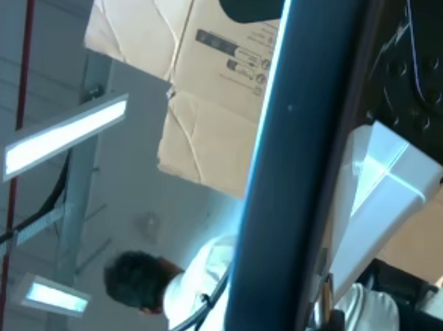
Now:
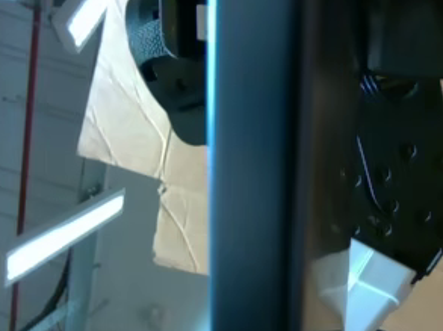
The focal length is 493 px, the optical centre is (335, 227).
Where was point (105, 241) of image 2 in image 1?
[104, 146]
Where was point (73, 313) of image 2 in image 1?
[70, 215]
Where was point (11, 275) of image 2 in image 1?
[9, 170]
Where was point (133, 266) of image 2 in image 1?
[132, 174]
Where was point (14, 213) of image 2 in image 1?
[13, 107]
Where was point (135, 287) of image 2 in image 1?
[133, 196]
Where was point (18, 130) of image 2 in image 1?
[19, 19]
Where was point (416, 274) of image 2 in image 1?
moved
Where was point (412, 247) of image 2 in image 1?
moved
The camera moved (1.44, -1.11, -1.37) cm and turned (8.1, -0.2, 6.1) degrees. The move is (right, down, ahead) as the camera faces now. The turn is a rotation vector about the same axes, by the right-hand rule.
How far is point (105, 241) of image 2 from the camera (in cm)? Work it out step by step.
Same point in image 1: (104, 146)
Lens distortion: small
Without the rotation = (104, 146) rotated by (-8.1, 0.2, -6.1) degrees = (105, 241)
Shift in x = 105 - 105 = 0 px, too small to triangulate
Estimated depth: about 429.8 cm
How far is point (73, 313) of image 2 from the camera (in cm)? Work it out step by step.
Same point in image 1: (70, 215)
Lens distortion: small
Without the rotation = (70, 215) rotated by (-8.1, 0.2, -6.1) degrees = (73, 313)
Shift in x = 73 - 73 = 0 px, too small to triangulate
Estimated depth: about 424.4 cm
